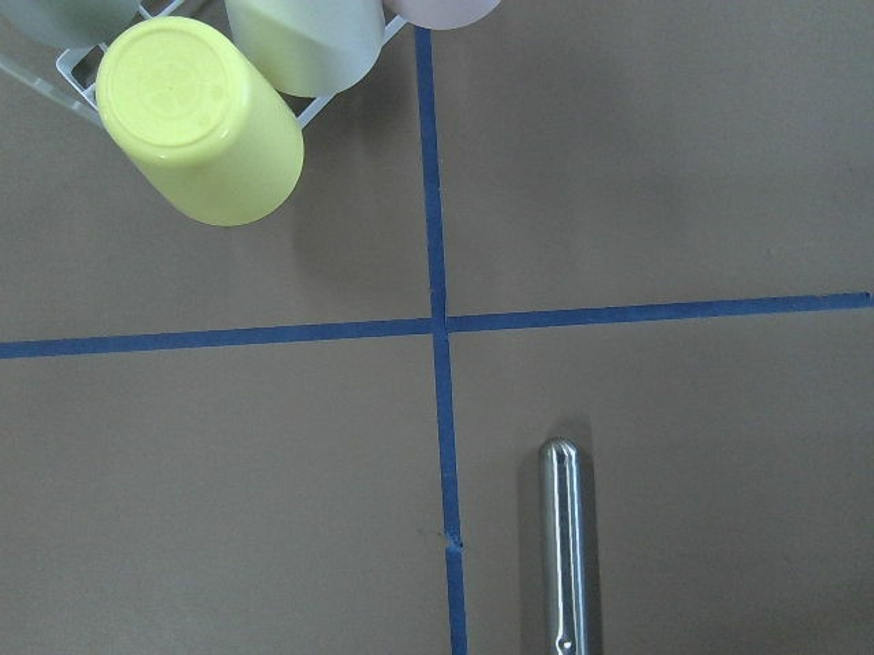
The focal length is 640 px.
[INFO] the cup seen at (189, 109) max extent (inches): 3.7
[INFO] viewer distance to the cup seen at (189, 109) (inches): 9.2
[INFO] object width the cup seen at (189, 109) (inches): 2.3
